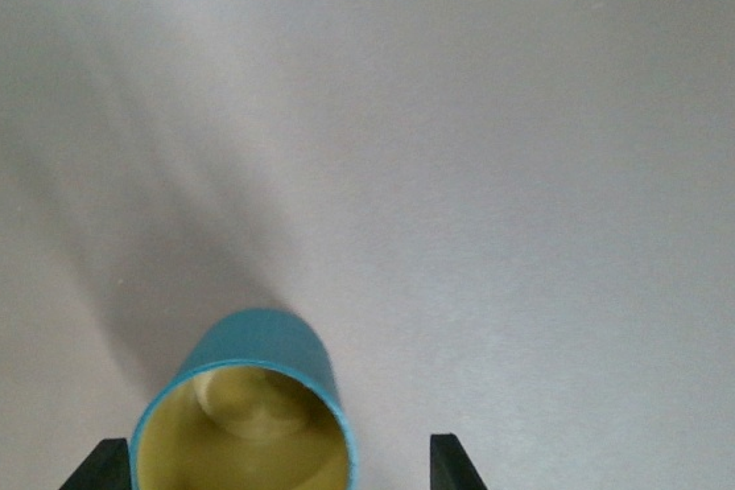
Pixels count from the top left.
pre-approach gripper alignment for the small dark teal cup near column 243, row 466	left 2 centimetres, down 5 centimetres
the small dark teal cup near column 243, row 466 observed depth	25 centimetres
